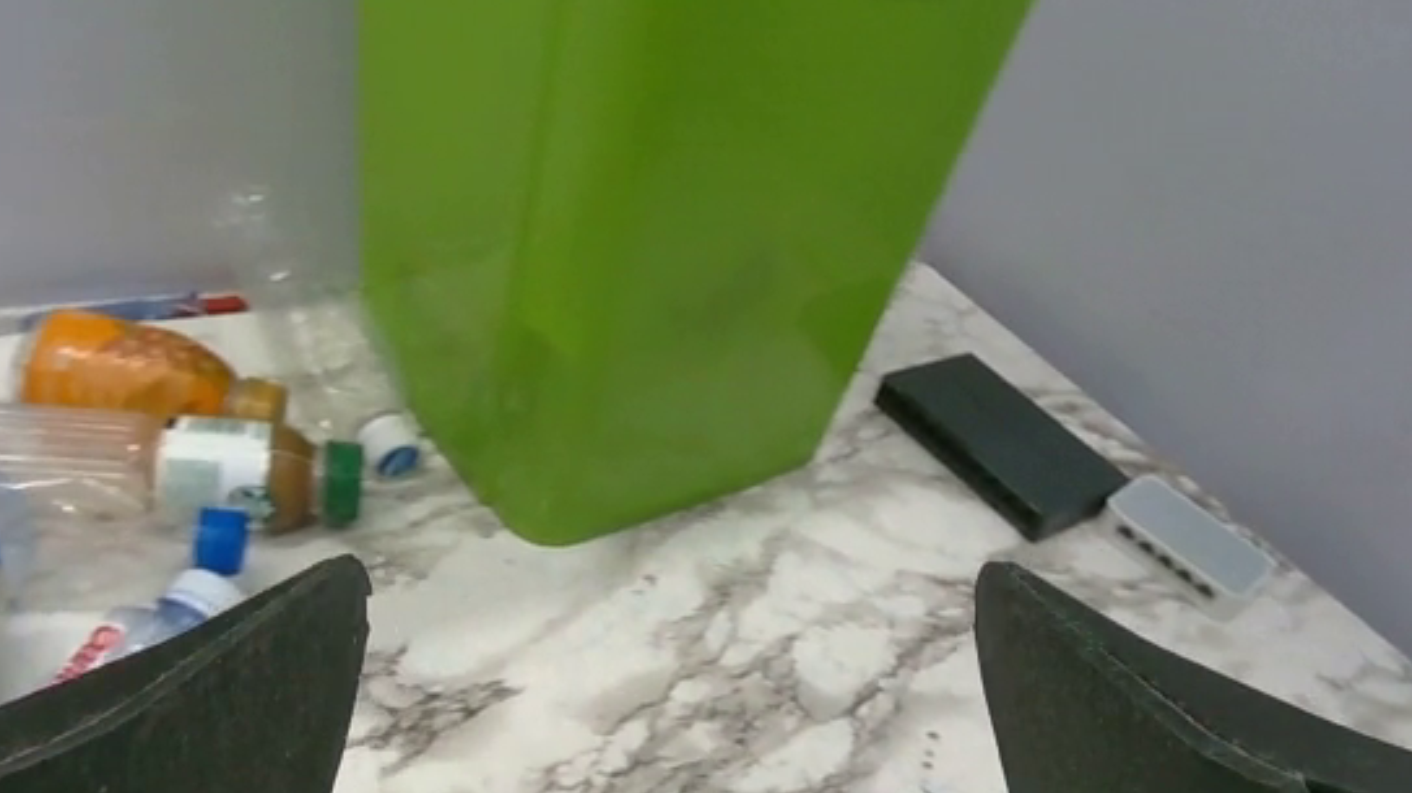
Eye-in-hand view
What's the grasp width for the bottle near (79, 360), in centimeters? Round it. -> The bottle near (79, 360): about 4 centimeters.
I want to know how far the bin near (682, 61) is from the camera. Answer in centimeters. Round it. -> I'd say 38 centimeters.
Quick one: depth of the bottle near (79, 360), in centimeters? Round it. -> About 48 centimeters from the camera.
